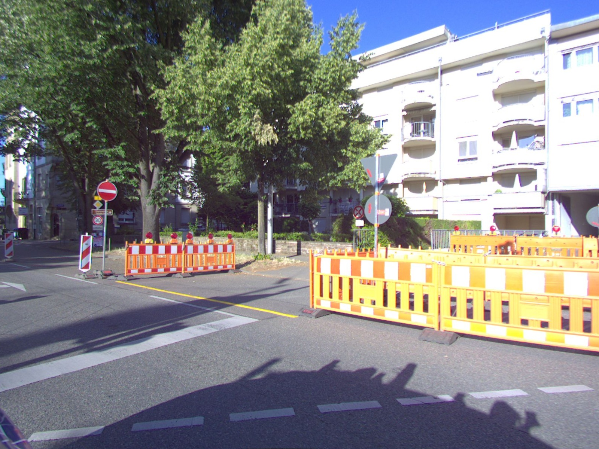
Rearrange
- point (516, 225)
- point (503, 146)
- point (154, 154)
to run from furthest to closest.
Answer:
1. point (516, 225)
2. point (503, 146)
3. point (154, 154)

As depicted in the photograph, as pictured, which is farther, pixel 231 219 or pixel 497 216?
pixel 231 219

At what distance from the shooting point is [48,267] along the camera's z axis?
14426mm

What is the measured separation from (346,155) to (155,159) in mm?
11544

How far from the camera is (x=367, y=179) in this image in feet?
41.4

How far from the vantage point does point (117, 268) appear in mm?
14734

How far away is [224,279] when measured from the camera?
457 inches

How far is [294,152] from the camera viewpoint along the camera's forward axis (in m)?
13.9

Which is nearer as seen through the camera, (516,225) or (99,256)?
(99,256)

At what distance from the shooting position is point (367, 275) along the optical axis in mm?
5953

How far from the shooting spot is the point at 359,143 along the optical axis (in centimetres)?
1257

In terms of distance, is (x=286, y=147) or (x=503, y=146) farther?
(x=503, y=146)

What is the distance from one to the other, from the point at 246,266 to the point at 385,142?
6.53 meters

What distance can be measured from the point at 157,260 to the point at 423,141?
790 inches

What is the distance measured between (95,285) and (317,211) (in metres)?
21.9

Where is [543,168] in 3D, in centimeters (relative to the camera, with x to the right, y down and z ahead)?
(1465, -326, 2304)

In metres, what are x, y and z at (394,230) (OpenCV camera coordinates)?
(4.42, 0.27, 17.75)

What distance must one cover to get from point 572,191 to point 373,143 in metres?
16.5

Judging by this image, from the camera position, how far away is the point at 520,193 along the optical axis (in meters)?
23.3

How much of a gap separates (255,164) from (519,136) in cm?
1889

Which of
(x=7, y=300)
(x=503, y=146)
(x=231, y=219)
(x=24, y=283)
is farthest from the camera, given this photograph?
(x=231, y=219)

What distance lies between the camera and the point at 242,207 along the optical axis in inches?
1442

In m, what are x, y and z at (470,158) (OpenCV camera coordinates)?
(11.60, -4.39, 25.93)
